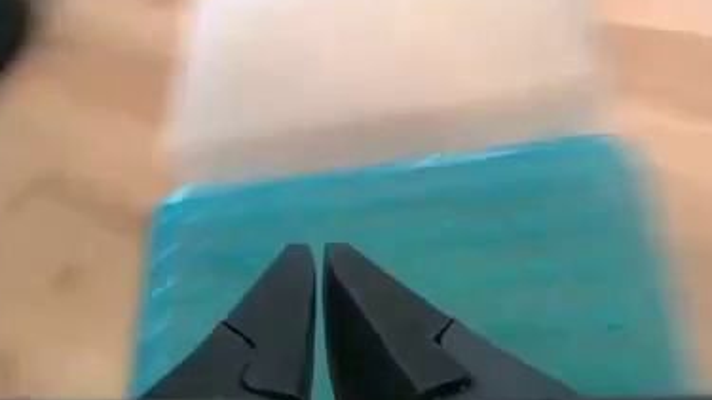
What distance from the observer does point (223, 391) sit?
59mm

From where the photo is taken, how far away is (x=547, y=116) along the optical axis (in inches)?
11.50

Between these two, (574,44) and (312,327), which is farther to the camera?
(574,44)

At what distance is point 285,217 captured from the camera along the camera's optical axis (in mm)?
289

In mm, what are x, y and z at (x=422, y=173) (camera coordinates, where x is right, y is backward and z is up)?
(29, -290, 12)

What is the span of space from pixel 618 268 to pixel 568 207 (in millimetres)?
30

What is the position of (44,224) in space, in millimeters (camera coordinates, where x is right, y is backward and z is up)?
(-184, -346, -15)

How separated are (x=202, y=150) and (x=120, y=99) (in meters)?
0.082

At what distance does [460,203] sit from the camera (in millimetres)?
279

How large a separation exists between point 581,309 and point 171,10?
0.305 metres

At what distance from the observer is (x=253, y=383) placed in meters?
0.061

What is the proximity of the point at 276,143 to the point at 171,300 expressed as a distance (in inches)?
3.92

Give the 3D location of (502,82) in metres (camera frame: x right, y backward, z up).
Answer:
(0.069, -0.306, 0.057)

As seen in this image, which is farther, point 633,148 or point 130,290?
point 130,290

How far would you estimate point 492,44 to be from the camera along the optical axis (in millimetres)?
317

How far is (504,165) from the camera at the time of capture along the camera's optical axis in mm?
282

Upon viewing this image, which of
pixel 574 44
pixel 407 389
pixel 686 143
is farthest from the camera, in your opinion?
pixel 574 44

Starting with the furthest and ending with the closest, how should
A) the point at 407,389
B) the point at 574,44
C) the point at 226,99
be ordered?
1. the point at 226,99
2. the point at 574,44
3. the point at 407,389

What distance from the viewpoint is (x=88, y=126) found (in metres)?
0.371

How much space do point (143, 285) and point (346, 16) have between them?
0.186 meters

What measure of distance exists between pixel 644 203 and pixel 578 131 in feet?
0.139

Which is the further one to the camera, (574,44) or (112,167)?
(112,167)

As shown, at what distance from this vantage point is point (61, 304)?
12.52 inches
